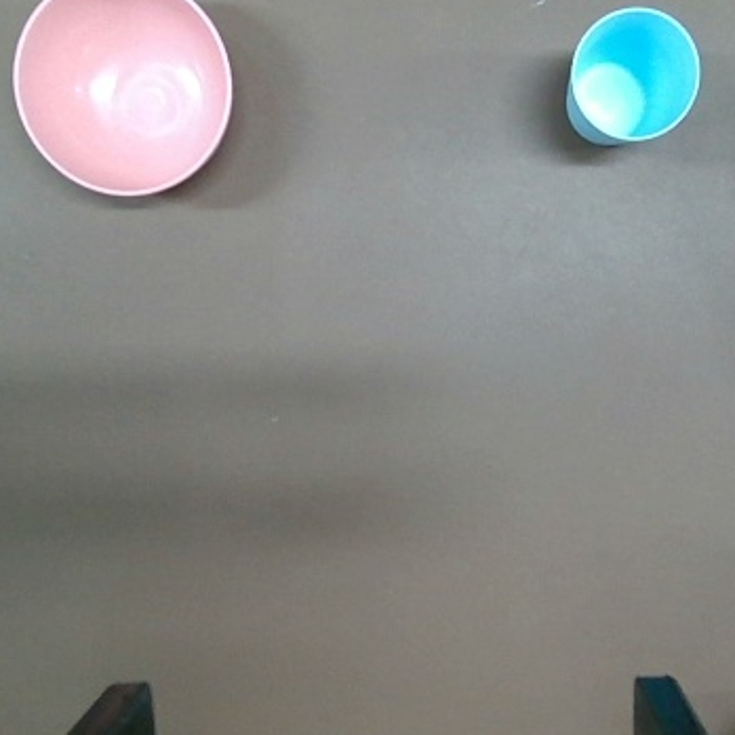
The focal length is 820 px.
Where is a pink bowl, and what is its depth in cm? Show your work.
Location: (121, 74)
Opposite edges: (46, 158), (198, 6)
Apparent size = sqrt((198 - 46)^2 + (158 - 6)^2) = 215 px
Real size: about 13.6 cm
Depth = focal length * real size / apparent size = 820 * 13.6 / 215 = 51.9 cm
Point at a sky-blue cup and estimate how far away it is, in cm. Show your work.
Location: (637, 62)
Opposite edges: (633, 7), (633, 142)
Apparent size = 142 - 7 = 135 px
Real size: about 9.0 cm
Depth = focal length * real size / apparent size = 820 * 9.0 / 135 = 54.7 cm
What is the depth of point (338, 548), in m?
0.60
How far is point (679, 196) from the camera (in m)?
0.56
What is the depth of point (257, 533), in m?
0.59
